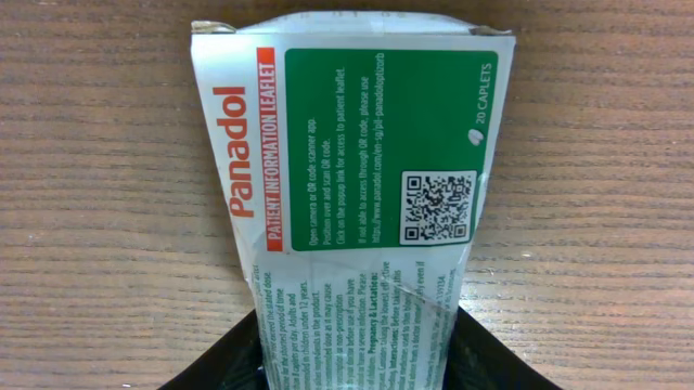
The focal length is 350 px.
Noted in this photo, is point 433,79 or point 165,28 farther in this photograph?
point 165,28

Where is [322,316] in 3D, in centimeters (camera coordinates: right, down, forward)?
(-0.6, 2.5, 7.4)

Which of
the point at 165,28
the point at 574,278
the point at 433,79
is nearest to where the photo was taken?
the point at 433,79

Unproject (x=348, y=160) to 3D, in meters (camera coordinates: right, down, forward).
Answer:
(0.000, -0.006, 0.065)

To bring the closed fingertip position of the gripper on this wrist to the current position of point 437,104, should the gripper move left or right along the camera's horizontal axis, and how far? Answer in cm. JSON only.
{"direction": "right", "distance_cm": 1.6}

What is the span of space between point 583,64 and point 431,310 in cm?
7.1

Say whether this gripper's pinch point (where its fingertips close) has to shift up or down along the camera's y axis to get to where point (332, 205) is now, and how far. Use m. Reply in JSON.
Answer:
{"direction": "up", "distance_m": 0.032}

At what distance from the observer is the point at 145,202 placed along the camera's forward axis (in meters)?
0.100

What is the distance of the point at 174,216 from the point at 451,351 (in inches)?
3.22

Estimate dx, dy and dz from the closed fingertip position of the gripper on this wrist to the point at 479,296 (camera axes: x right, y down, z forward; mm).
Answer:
(41, -3, 13)

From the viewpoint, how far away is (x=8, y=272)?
0.107 m

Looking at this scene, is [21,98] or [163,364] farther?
[163,364]

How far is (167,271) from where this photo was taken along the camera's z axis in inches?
4.19

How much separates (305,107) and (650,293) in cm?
11.9

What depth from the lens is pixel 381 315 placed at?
0.242 ft

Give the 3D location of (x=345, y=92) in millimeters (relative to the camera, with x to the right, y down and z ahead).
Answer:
(-1, -18, 61)

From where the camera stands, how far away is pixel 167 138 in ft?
0.308

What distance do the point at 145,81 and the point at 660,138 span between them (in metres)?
0.135

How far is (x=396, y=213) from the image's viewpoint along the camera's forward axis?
68mm

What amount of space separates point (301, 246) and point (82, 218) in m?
0.075

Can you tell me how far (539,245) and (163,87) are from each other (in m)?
0.112

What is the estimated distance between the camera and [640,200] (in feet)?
0.321

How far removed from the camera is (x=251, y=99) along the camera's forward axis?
6.1 centimetres

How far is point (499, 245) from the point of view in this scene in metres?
0.103

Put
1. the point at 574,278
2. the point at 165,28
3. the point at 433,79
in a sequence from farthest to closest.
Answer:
the point at 574,278
the point at 165,28
the point at 433,79

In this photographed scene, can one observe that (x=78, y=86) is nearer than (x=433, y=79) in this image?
No

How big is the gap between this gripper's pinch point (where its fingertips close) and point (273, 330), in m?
0.026
